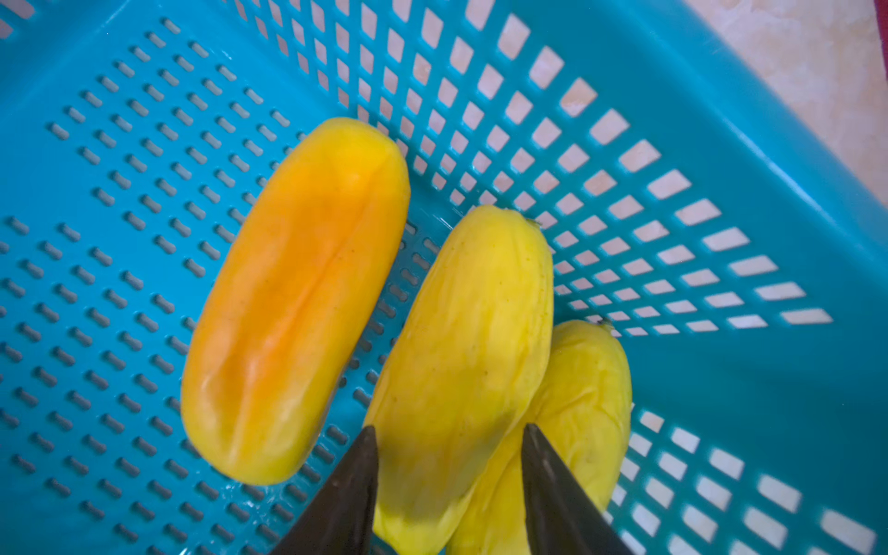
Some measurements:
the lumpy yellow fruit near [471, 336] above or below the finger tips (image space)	above
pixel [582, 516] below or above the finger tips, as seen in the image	below
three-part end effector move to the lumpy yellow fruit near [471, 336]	right by 0.8 centimeters, up by 2.4 centimeters, forward by 1.7 centimeters
